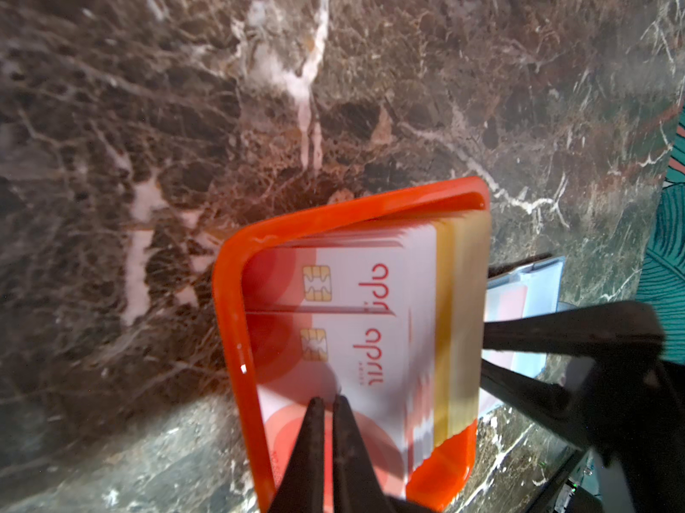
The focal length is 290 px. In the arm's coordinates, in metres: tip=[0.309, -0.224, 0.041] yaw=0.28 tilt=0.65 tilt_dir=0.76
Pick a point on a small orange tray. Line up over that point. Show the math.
Small orange tray: at (438, 479)
Spot straight below the gripper: (284, 370)
Error right in the picture ~ 0.058 m
Error up in the picture ~ -0.054 m
Picture right, in the arm's axes = (cos(yaw), sin(yaw)) = (cos(0.28), sin(0.28)) = (0.961, 0.276)
Picture up, in the arm's axes = (-sin(yaw), cos(yaw)) = (-0.276, 0.961)
Move = error right * picture right + error up * picture up = 0.058 * (0.961, 0.276) + (-0.054) * (-0.276, 0.961) = (0.071, -0.036) m
Target = tip + move = (0.309, -0.224) + (0.071, -0.036) = (0.380, -0.260) m
Distance to move = sqrt(0.071**2 + (-0.036)**2) = 0.080 m
Already lined up (within 0.02 m)? 0.080 >= 0.02, so no
